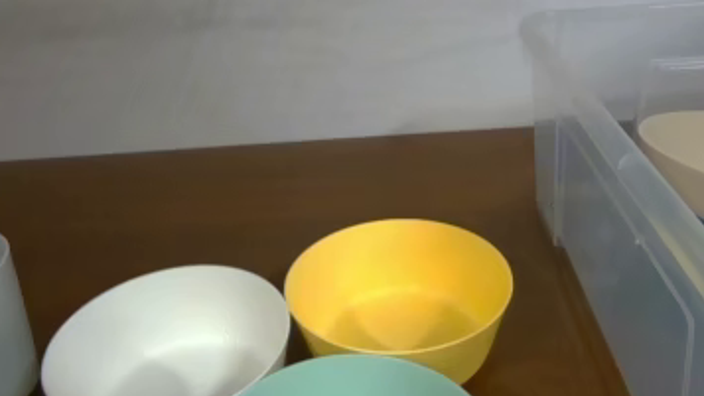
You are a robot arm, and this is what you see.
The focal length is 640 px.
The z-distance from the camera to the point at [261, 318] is 34.4 centimetres.
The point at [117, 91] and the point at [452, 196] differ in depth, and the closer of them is the point at [452, 196].
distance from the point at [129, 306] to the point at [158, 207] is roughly 18.9 centimetres
